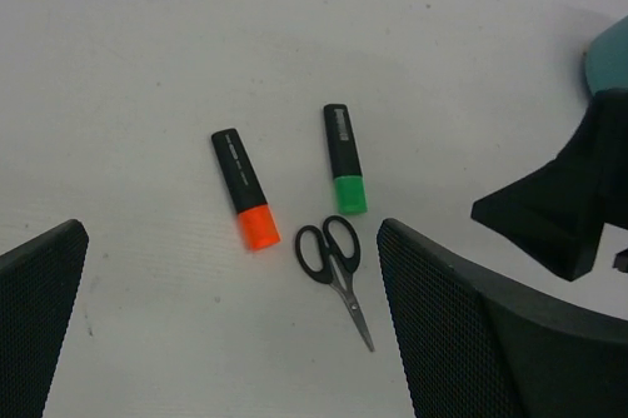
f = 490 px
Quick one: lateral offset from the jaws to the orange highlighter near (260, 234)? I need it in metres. That's 0.015 m to the right.
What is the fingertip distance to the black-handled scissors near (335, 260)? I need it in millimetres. Around 283 mm to the black-handled scissors near (335, 260).
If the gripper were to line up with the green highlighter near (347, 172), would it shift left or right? Right, judging by the image.
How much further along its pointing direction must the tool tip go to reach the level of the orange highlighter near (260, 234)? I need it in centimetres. 14.6 cm from the fingertips.
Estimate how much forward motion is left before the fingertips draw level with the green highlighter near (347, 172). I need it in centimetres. Estimated 20.9 cm.
